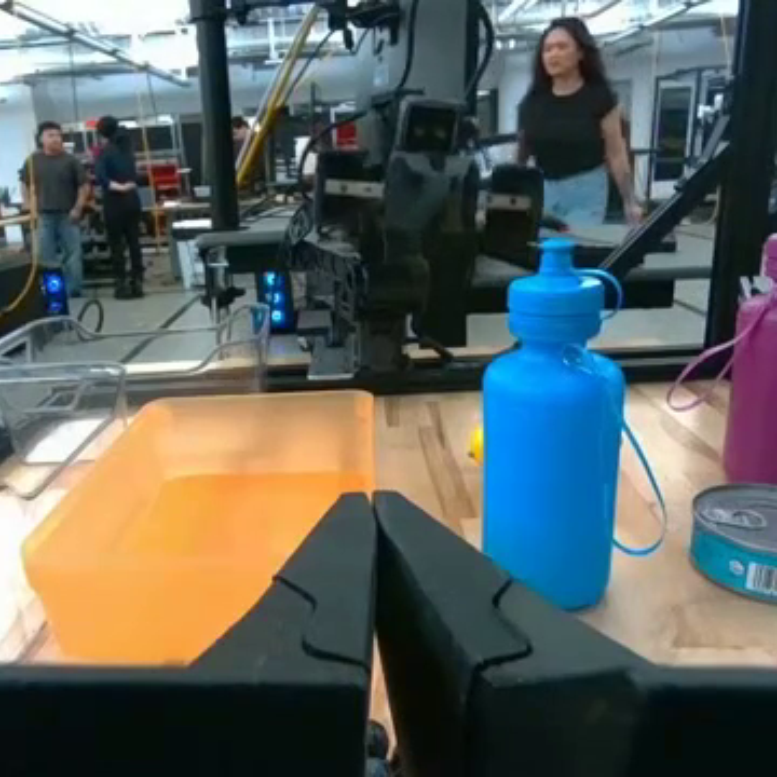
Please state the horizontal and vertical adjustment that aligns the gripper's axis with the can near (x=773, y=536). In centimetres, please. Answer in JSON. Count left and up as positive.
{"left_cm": -24.9, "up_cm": -15.0}
